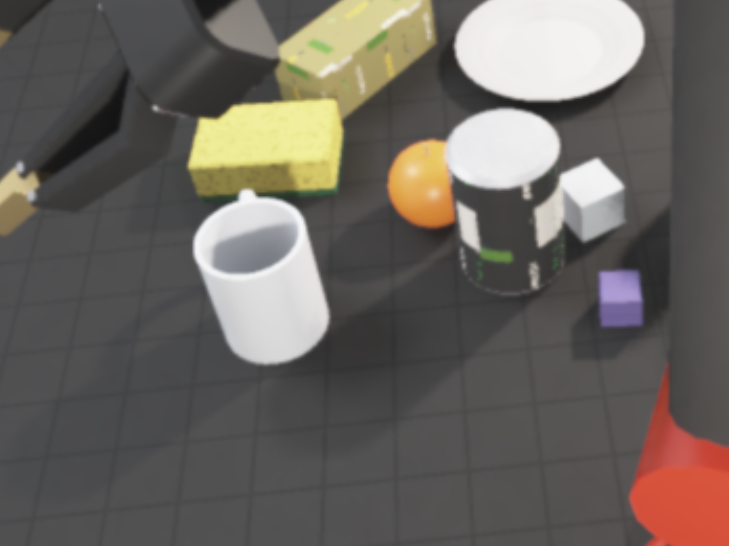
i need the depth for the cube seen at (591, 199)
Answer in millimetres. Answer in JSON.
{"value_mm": 853}
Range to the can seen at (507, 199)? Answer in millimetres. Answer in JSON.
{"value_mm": 782}
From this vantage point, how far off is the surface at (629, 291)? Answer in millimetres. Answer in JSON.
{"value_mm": 804}
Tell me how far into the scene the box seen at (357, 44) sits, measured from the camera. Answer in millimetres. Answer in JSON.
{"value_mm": 985}
